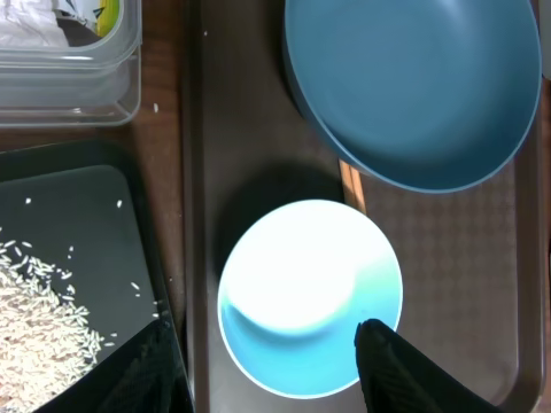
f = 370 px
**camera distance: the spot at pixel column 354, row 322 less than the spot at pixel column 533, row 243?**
Yes

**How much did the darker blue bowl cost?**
The photo doesn't show what the bowl cost, so I can't tell.

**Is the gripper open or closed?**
The gripper is open, with its two fingers spread apart.

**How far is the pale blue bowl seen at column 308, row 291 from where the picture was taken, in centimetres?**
26.9 cm or so.

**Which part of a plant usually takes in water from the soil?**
The roots usually take in water from the soil.

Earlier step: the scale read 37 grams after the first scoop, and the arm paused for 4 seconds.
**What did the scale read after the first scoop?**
The scale read 37 grams after the first scoop.

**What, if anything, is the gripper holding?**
Nothing

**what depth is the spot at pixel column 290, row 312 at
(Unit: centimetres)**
That's 26.6 cm.

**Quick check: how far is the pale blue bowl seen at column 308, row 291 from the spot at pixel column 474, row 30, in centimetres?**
~24.3 cm

